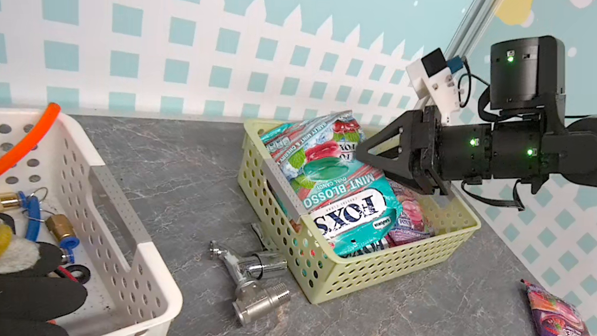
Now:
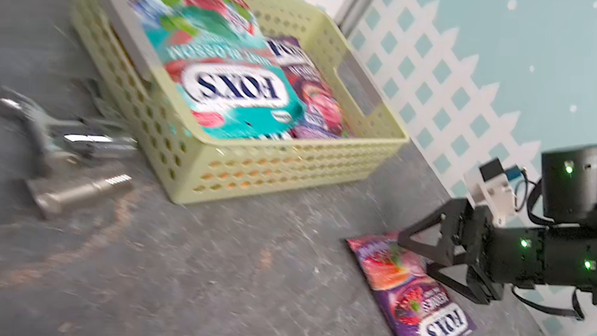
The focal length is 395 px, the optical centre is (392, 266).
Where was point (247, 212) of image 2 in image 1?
[360, 303]
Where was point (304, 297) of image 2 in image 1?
out of view
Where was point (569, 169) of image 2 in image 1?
moved
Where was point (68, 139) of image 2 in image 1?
[249, 269]
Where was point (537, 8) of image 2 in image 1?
[586, 92]
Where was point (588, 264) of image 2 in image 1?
moved
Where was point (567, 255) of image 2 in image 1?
moved
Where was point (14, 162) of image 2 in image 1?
[219, 289]
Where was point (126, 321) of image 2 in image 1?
out of view
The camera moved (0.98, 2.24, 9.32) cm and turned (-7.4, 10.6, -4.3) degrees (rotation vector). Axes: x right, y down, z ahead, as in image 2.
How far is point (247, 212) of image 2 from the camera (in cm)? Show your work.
Match in image 1: (360, 303)
Lens distortion: small
Corrected for the turn = (360, 303) rotated by (7.4, -10.6, 4.3) degrees = (284, 247)
Disparity in x = 284 - 247 = 37 px
Pixels from centre = 284 - 392 = -108 px
Depth = (focal length * move right - pixels from centre * move ahead) / disparity = (395 * 0.98 - (-108) * 9.32) / 37 = (387.1 - (-1006.56)) / 37 = 1393.66 / 37 = 37.7 cm
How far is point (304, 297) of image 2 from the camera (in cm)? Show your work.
Match in image 1: out of view, so can't triangulate
Estimated depth ≈ 36.9 cm
